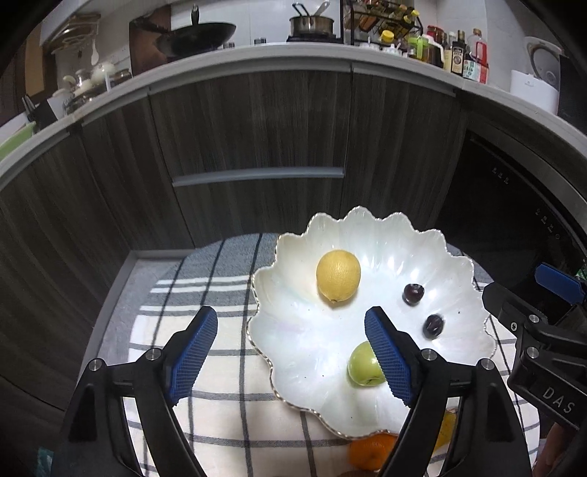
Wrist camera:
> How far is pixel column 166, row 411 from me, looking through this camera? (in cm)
It's roughly 4.6 cm from the lens.
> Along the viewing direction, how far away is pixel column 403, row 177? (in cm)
That's 67.6 cm.
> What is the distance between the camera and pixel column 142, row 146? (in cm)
Estimated at 57.3 cm.
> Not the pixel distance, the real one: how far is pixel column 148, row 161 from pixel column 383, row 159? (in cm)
roughly 78.2 cm
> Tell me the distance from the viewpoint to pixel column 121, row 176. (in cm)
63.8 cm, roughly.
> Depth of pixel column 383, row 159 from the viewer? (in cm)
63.8 cm or so.
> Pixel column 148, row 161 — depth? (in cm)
Roughly 61.5 cm from the viewpoint.
